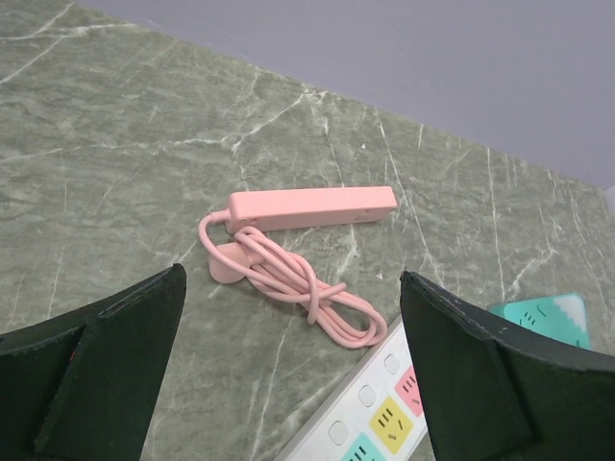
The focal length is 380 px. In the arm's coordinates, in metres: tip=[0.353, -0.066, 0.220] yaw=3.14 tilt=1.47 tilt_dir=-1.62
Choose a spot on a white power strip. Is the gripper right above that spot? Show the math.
White power strip: pixel (370, 420)
Where the gripper would land: (195, 377)
Gap right in the picture ~ 0.146 m
Gap up in the picture ~ -0.027 m
Picture right, in the arm's axes = (cos(yaw), sin(yaw)) = (cos(3.14), sin(3.14)) = (-1.000, 0.002)
Picture up, in the arm's axes = (-sin(yaw), cos(yaw)) = (-0.002, -1.000)
Move = gap right * picture right + gap up * picture up = 0.146 * (-1.000, 0.002) + (-0.027) * (-0.002, -1.000) = (-0.146, 0.027) m
Goal = tip + move = (0.353, -0.066) + (-0.146, 0.027) = (0.207, -0.039) m
Length of the move = sqrt((-0.146)**2 + 0.027**2) = 0.148 m
Lined up (within 0.02 m)? 0.148 >= 0.02, so no
